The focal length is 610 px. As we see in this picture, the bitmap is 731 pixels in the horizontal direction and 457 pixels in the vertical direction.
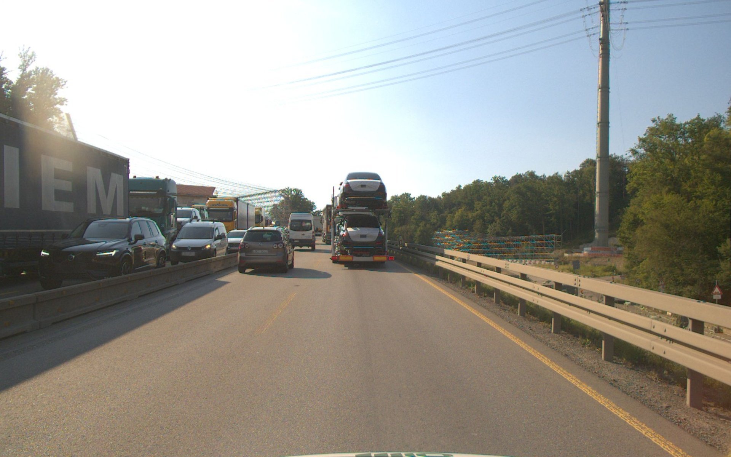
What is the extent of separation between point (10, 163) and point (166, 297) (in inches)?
222

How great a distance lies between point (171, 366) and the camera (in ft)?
22.1

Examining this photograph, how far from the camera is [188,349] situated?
7648mm

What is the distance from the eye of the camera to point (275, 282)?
1762cm

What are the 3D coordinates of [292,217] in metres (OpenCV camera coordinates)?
(-5.68, -0.49, 44.15)

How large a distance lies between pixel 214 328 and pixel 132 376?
3060mm

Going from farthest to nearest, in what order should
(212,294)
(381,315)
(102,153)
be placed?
(102,153) → (212,294) → (381,315)

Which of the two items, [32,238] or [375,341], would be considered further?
[32,238]

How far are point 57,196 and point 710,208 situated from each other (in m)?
70.9

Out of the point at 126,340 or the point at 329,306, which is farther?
the point at 329,306

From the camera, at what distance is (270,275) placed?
20.3m

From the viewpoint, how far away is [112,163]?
2228cm

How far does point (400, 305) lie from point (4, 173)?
1029cm

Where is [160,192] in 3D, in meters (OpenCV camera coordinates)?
(-9.91, -1.42, 28.82)

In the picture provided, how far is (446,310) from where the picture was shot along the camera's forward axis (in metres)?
11.5

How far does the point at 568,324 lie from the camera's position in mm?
10608

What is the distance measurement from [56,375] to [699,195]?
278ft

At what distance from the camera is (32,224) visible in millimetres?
16388

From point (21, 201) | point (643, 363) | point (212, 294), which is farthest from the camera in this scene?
point (21, 201)

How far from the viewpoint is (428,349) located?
775cm

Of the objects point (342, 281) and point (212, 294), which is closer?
point (212, 294)

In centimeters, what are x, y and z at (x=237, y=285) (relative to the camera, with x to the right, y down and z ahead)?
(-356, 155, 1638)

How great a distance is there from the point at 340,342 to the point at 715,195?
74.6 meters
